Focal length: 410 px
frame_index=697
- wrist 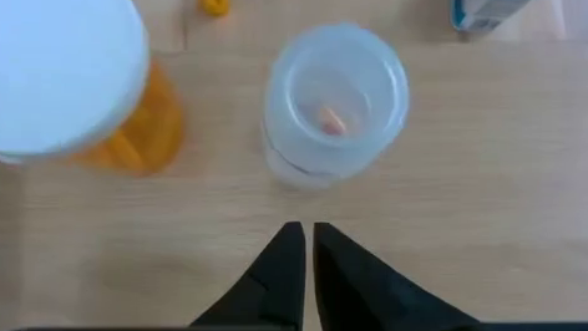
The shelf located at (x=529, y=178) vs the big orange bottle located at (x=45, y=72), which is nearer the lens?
the big orange bottle
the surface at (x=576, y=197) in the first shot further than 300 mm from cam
no
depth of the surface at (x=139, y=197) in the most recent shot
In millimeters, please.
approx. 140 mm
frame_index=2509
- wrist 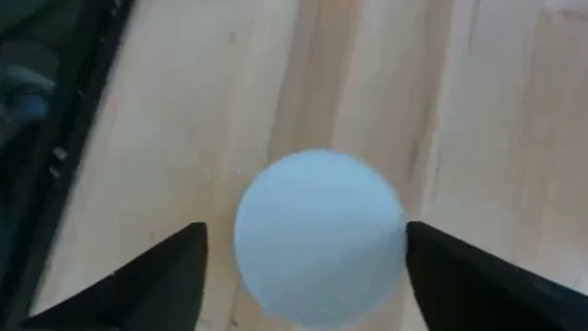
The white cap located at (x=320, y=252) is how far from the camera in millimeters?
approx. 99 mm
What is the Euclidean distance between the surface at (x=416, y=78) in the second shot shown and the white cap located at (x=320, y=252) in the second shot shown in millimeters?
approx. 113 mm
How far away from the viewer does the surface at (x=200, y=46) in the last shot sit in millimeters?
approx. 170 mm
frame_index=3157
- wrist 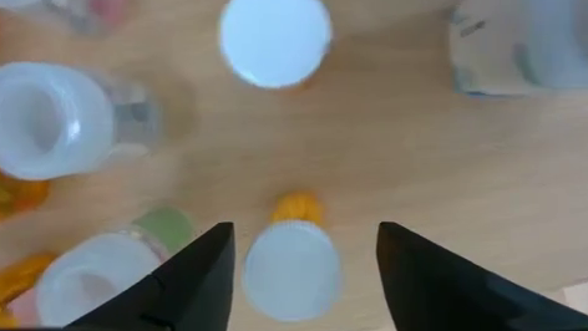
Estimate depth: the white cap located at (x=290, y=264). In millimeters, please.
approx. 96 mm
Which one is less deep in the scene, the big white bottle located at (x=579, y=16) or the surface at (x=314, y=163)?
the big white bottle located at (x=579, y=16)
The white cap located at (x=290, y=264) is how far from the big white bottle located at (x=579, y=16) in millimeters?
approx. 84 mm
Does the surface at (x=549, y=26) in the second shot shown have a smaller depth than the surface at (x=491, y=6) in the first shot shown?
yes
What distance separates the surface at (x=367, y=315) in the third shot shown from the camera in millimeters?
approx. 174 mm
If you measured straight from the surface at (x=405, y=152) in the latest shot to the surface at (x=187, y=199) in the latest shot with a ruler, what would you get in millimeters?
approx. 92 mm
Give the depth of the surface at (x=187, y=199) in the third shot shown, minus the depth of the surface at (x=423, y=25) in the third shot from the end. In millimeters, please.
-148 mm
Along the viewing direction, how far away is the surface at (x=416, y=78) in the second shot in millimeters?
approx. 183 mm
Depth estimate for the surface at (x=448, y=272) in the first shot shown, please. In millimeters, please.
approx. 144 mm
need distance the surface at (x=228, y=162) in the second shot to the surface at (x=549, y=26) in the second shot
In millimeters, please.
approx. 165 mm
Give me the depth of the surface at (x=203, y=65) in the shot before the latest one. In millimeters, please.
approx. 169 mm
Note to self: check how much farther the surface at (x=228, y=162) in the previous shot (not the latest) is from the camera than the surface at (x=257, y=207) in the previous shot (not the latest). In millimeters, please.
approx. 62 mm
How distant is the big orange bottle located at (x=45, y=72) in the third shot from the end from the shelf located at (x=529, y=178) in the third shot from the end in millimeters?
approx. 156 mm
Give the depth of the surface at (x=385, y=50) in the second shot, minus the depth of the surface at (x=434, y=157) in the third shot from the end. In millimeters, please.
33 mm
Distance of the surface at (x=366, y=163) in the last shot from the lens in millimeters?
approx. 167 mm
